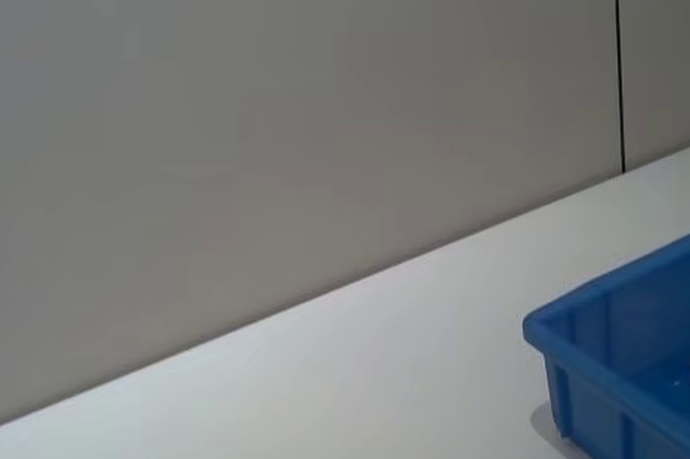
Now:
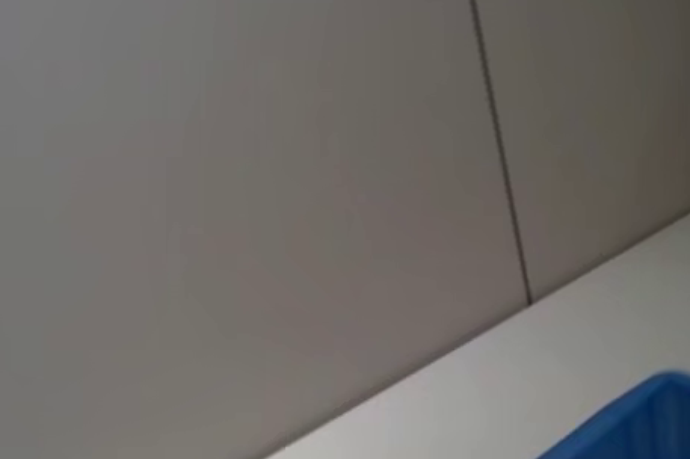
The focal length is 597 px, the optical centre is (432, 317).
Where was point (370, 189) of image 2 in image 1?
[479, 28]
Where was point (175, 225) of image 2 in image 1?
[294, 42]
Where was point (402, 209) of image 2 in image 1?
[508, 53]
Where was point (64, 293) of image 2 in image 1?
[194, 96]
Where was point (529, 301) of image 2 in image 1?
[622, 169]
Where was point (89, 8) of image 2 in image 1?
out of view
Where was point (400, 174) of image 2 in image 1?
[510, 16]
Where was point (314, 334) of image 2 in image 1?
[411, 170]
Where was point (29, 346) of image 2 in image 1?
[163, 142]
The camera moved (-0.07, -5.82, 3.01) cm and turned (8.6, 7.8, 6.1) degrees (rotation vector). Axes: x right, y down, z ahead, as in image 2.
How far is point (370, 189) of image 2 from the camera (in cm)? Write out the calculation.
In image 1: (479, 28)
Lens distortion: small
Without the rotation = (479, 28) rotated by (-8.6, -7.8, -6.1) degrees = (373, 132)
Disparity in y = 132 - 189 = -57 px
Pixels from centre = 132 - 317 = -185 px
Depth = (focal length × move down - pixels from centre × move ahead) / disparity = (597 × (-5.82) - (-185) × 3.01) / (-57) = (-3474.54 - (-556.85)) / (-57) = -2917.69 / (-57) = 51.2 cm
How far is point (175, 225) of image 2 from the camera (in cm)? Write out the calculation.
In image 1: (294, 42)
Lens distortion: small
Without the rotation = (294, 42) rotated by (-8.6, -7.8, -6.1) degrees = (191, 155)
Disparity in y = 155 - 225 = -70 px
Pixels from centre = 155 - 317 = -162 px
Depth = (focal length × move down - pixels from centre × move ahead) / disparity = (597 × (-5.82) - (-162) × 3.01) / (-70) = (-3474.54 - (-487.62)) / (-70) = -2986.92 / (-70) = 42.7 cm
